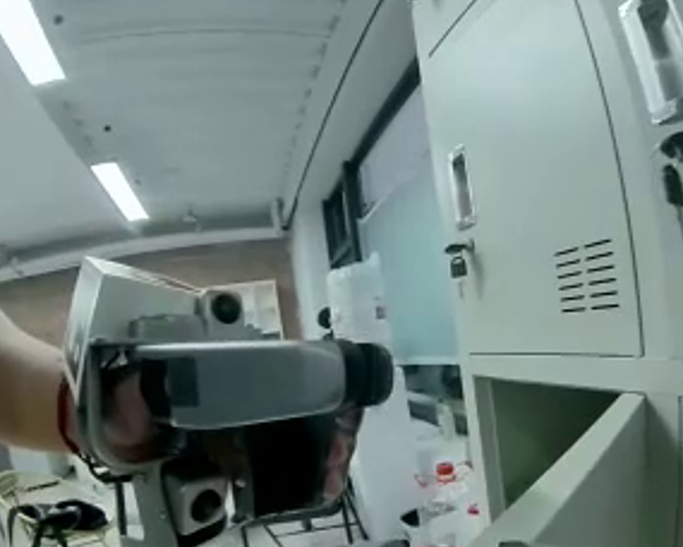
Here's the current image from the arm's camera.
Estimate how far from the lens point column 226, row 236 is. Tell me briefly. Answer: 454 centimeters.
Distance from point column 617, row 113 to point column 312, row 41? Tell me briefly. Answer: It's about 259 centimeters.
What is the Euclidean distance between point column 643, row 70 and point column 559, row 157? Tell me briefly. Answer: My estimate is 11 centimeters.
